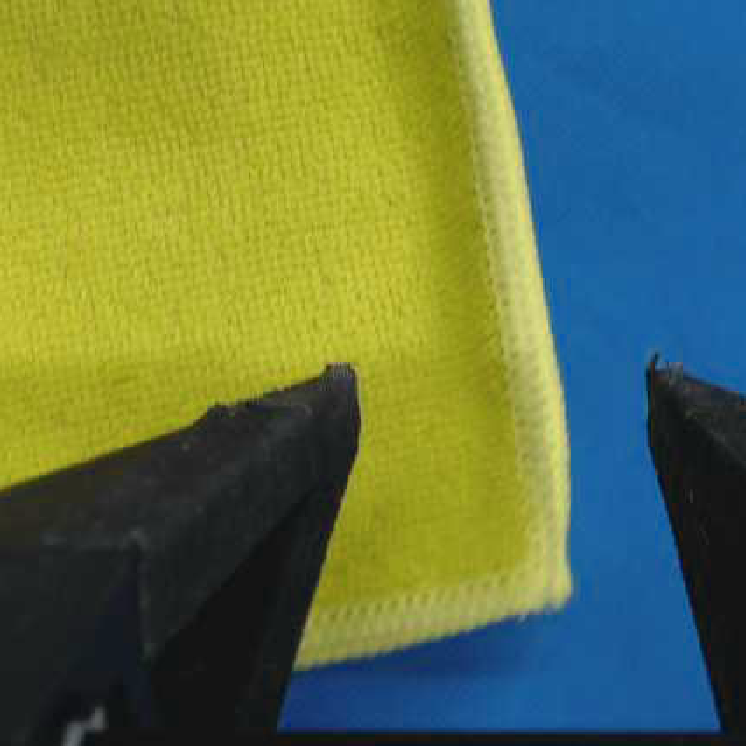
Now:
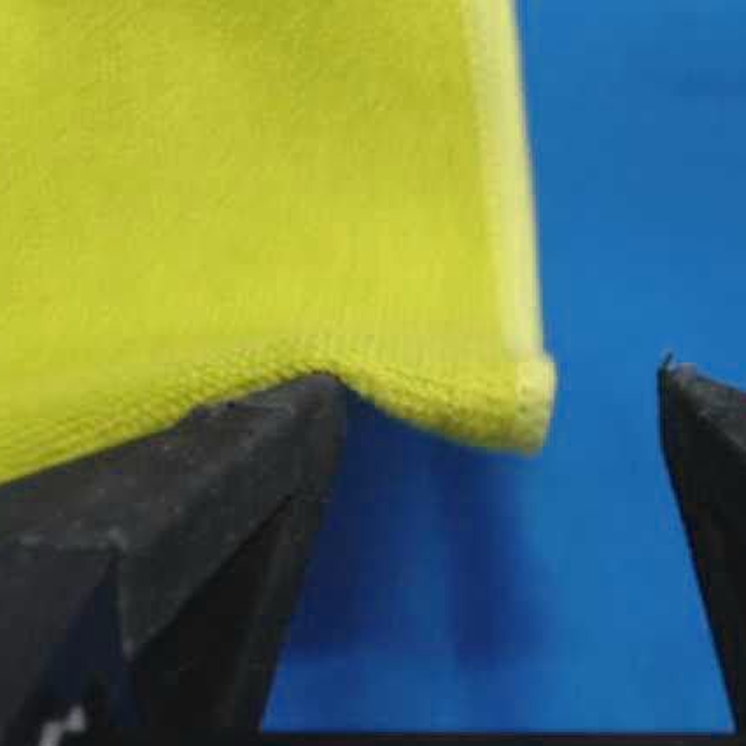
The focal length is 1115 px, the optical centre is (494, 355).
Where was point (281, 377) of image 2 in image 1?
moved
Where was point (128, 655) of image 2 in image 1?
on the gripper
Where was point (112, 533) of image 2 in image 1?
on the gripper
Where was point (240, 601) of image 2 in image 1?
on the gripper
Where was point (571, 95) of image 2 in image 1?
out of view
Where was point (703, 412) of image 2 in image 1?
on the gripper
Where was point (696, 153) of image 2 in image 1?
out of view
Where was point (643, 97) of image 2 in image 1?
out of view
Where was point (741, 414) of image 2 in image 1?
on the gripper
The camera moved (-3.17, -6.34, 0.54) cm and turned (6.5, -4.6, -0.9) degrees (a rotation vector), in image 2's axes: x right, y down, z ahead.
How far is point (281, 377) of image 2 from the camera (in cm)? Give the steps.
Match in image 1: it moved, so can't triangulate
Depth by eye ≈ 15.4 cm
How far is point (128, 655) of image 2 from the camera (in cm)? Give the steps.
Match in image 1: it moves with the camera, so can't triangulate
Depth by eye ≈ 9.1 cm
